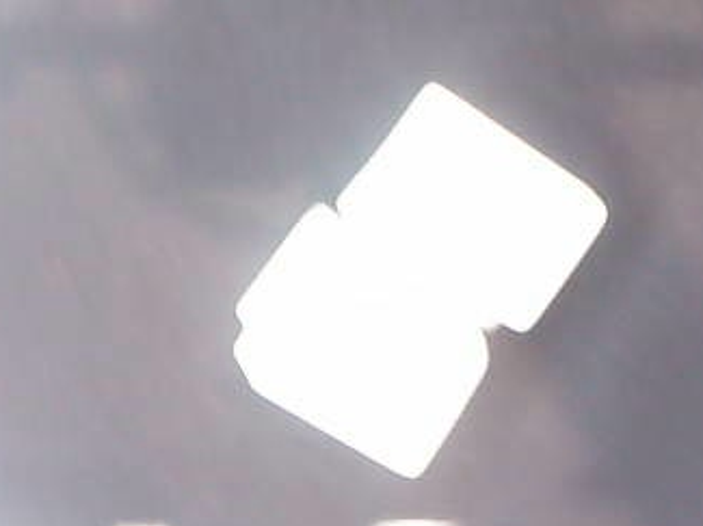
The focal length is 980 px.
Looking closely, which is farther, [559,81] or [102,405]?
[102,405]

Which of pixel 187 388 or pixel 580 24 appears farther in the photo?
pixel 187 388

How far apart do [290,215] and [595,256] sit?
3.14 inches

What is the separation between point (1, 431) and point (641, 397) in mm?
172

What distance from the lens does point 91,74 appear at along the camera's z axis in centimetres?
25.2

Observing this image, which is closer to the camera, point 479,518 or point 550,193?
point 550,193

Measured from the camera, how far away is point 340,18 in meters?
0.244

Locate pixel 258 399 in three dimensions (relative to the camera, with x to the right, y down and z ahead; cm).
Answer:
(-2.5, 3.6, 26.8)

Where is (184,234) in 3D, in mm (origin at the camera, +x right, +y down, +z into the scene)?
(-44, -7, 259)

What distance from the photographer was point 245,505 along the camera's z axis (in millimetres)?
275

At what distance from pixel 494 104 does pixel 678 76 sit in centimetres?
4.6

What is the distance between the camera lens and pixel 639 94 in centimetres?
24.3

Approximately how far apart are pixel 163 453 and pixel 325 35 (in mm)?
121

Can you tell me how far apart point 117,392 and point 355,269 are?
0.073 meters

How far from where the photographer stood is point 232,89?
250 millimetres

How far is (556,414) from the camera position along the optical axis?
0.263 meters

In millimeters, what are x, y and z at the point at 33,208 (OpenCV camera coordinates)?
(-84, -14, 261)

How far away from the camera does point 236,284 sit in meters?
0.261

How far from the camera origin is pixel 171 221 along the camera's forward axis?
25.9cm

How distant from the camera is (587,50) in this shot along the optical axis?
0.241m

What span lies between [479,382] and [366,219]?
5.3 cm
